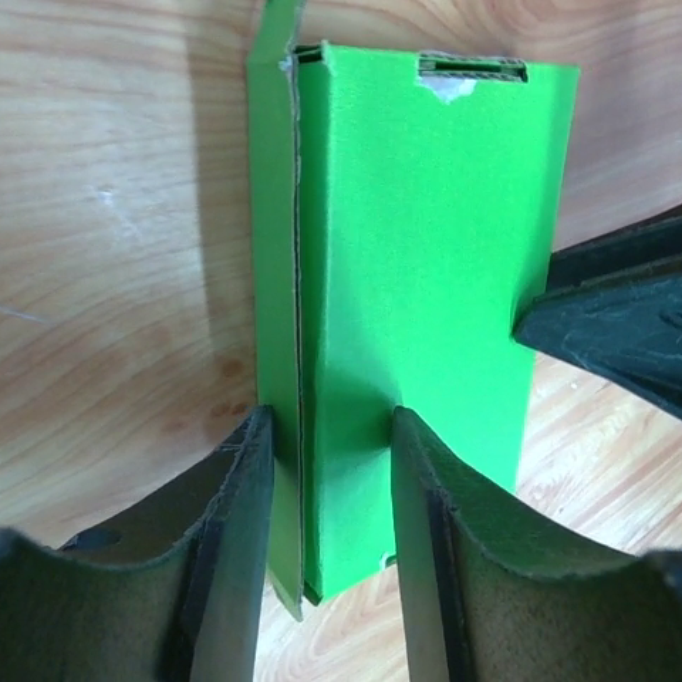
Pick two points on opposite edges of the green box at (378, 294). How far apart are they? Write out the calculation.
Physical size ≈ 12.5 cm
Edges: (333, 594), (415, 54)
Size in the image = √((415 - 333)² + (594 - 54)²) = 546 px
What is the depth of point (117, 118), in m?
0.114
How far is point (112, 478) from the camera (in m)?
0.137
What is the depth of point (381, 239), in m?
0.127
